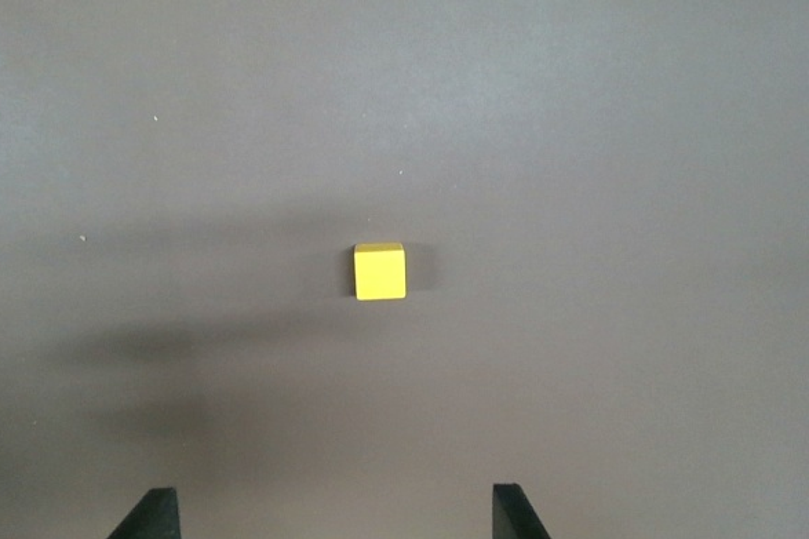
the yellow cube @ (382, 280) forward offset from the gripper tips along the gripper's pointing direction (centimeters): 38.4
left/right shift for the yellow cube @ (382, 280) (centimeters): right 2.5
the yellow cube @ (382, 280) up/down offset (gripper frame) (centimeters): up 3.5
